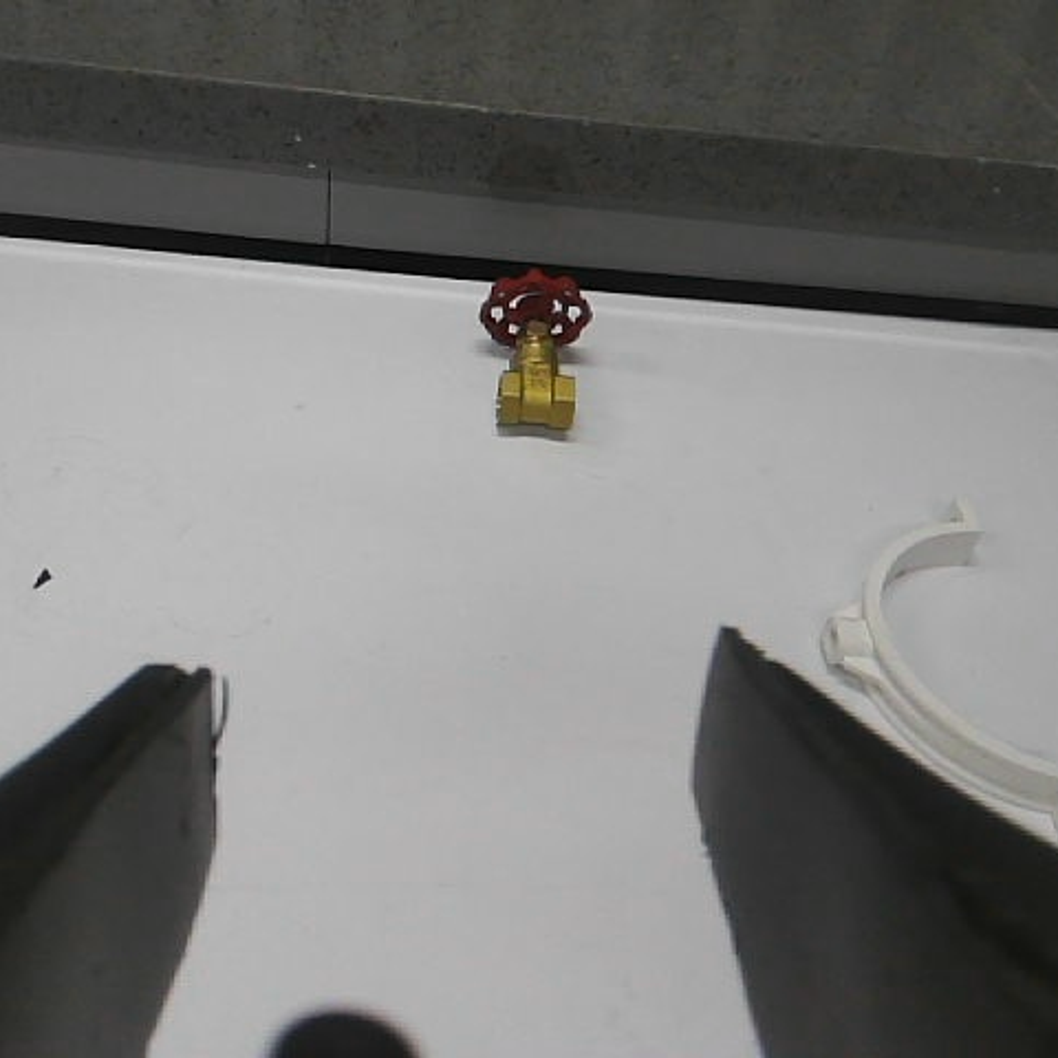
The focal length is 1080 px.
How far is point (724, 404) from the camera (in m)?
0.518
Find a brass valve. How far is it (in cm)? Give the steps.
Pixel: (536, 314)
Edge pixels: (517, 424), (543, 274)
Apparent size = sqrt((543 - 517)**2 + (424 - 274)**2) = 152 px
Physical size ~ 7.1 cm
Depth = focal length * physical size / apparent size = 1080 * 7.1 / 152 = 50.4 cm
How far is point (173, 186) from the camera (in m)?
0.549
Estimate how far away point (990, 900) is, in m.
0.071
